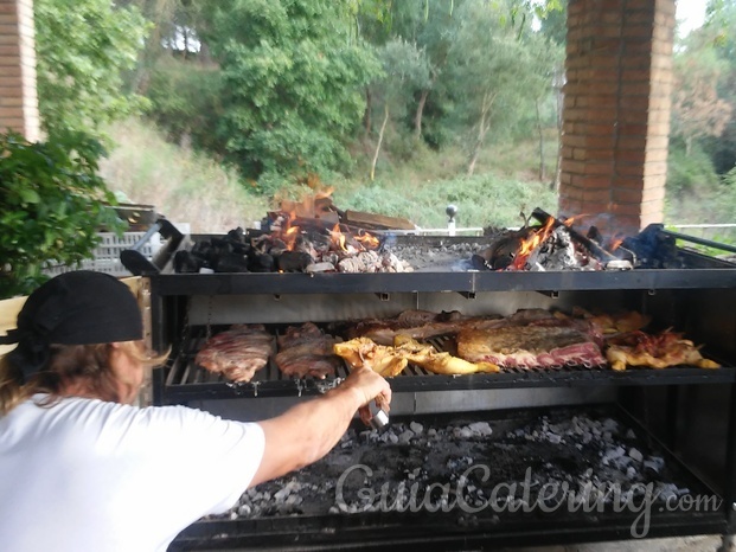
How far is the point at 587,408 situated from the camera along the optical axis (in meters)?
4.55

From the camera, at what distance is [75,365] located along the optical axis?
5.48ft

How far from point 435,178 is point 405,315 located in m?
12.9

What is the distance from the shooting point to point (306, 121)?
15.0 m

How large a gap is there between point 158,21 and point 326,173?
20.8 feet

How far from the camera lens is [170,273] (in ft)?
9.78

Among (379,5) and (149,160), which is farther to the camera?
(149,160)

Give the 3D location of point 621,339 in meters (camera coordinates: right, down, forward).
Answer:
(1.50, 0.37, 3.73)

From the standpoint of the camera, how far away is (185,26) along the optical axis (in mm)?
16531

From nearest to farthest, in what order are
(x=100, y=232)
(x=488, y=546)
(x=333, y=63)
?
(x=488, y=546), (x=100, y=232), (x=333, y=63)

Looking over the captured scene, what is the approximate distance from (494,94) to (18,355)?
16.4m

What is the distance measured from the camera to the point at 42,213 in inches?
124

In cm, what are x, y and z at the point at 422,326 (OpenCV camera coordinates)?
(32, 30, 375)

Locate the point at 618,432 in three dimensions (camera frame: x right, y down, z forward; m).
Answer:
(1.70, 1.07, 4.29)

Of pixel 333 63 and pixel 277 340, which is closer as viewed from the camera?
pixel 277 340

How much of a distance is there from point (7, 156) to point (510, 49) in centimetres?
1470

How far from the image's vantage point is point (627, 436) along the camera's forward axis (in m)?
4.26

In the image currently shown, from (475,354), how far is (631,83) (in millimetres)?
2804

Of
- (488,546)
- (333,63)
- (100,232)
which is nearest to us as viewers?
(488,546)

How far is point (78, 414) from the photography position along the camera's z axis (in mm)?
1541

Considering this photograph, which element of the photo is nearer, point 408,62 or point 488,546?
point 488,546

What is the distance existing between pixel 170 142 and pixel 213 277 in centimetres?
1389

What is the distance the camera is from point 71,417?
60.2 inches
